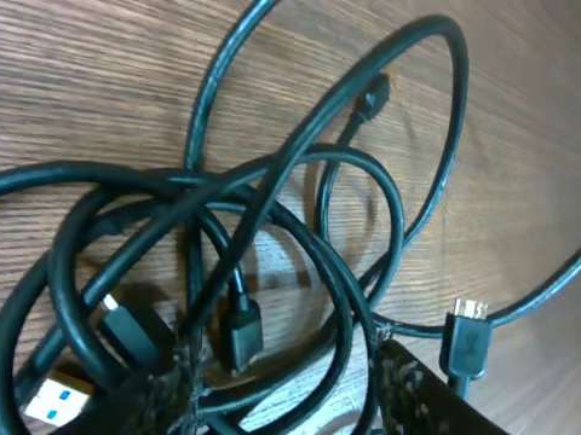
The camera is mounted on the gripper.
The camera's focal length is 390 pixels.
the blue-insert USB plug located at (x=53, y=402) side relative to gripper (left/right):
left
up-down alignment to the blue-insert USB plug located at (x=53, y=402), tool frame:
1.6 cm down
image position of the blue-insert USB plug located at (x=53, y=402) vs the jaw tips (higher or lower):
lower
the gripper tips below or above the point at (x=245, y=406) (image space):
above
